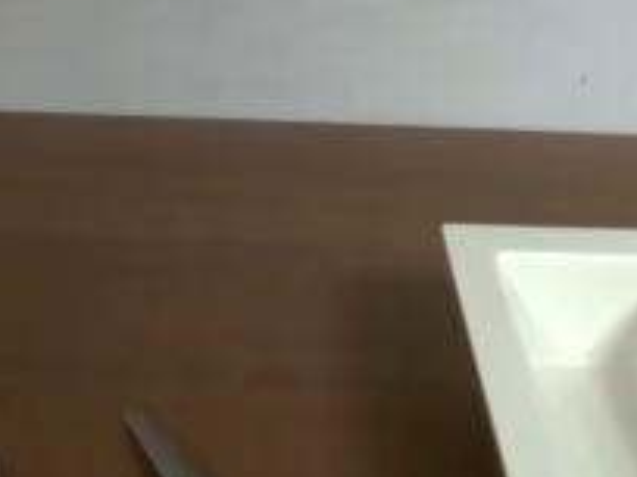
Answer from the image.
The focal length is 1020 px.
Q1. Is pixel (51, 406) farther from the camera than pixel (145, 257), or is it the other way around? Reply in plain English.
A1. For pixel (51, 406) versus pixel (145, 257), the deeper object is pixel (145, 257).

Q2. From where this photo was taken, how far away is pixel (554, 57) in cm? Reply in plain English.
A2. From the viewpoint of this photo, pixel (554, 57) is 60.2cm away.

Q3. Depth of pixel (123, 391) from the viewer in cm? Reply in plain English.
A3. From the lens, pixel (123, 391) is about 39.0cm away.

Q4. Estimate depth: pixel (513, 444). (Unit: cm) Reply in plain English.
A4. Pixel (513, 444) sits 30.4cm from the camera.

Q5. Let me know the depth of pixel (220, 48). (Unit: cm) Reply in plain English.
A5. As far as I can tell, pixel (220, 48) is 60.0cm from the camera.

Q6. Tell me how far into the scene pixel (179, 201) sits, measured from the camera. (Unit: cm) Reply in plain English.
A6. Pixel (179, 201) is at a depth of 52.7cm.

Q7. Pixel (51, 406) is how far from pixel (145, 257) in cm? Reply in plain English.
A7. The real-world distance between pixel (145, 257) and pixel (51, 406) is approximately 11.6cm.

